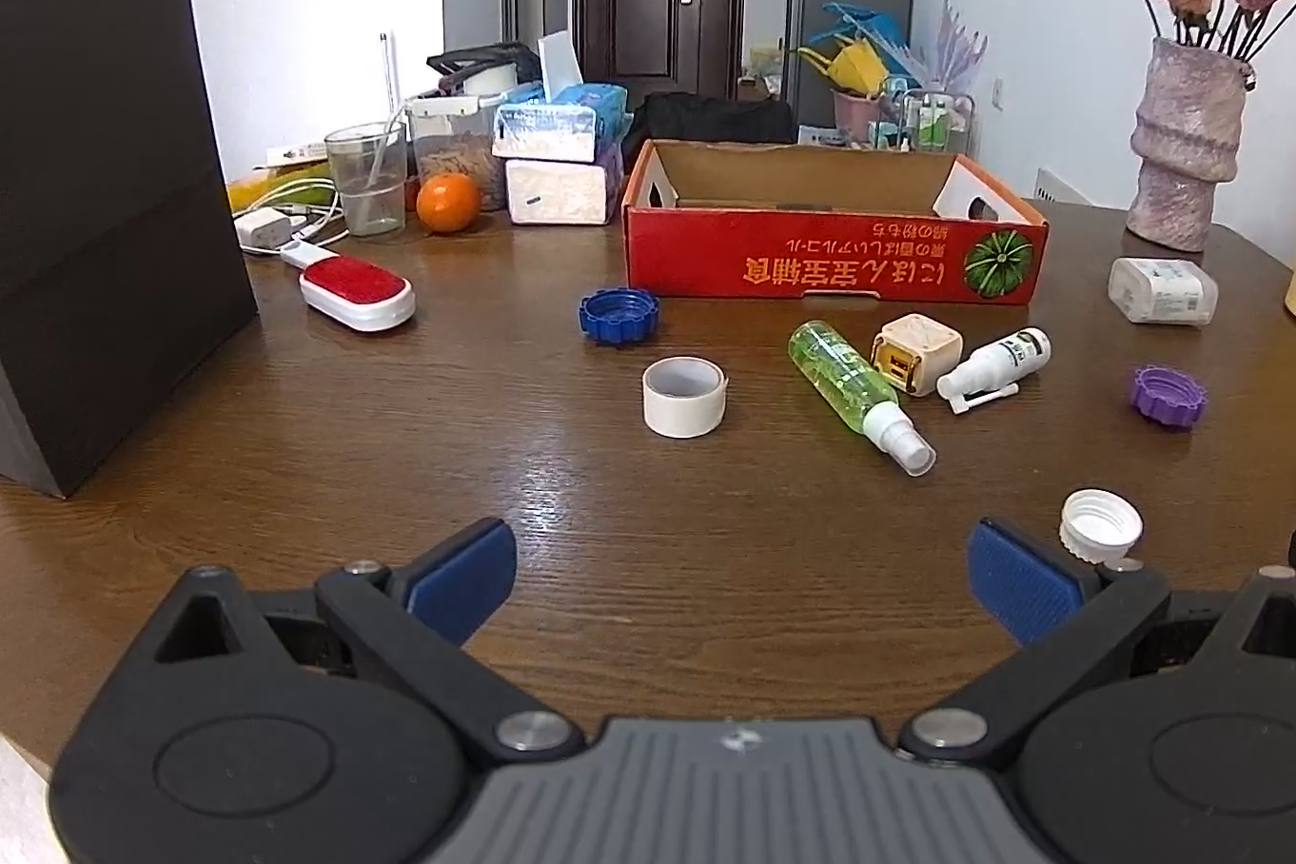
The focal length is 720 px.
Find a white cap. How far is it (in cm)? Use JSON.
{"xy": [1100, 523], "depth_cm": 30.7}
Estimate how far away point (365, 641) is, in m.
0.070
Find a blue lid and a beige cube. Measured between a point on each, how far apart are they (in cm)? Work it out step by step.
Blue lid: pixel (618, 315), depth ≈ 49.0 cm
Beige cube: pixel (917, 354), depth ≈ 41.5 cm
Difference across the image ≈ 19.2 cm
Depth difference = 49.0 - 41.5 = 7.5 cm
Distance = sqrt(difference across the image^2 + depth difference^2) = sqrt(19.2^2 + 7.5^2) = 20.6 cm
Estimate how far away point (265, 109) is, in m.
2.574
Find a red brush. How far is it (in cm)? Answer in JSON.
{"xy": [356, 289], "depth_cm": 46.6}
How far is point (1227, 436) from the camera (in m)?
0.397
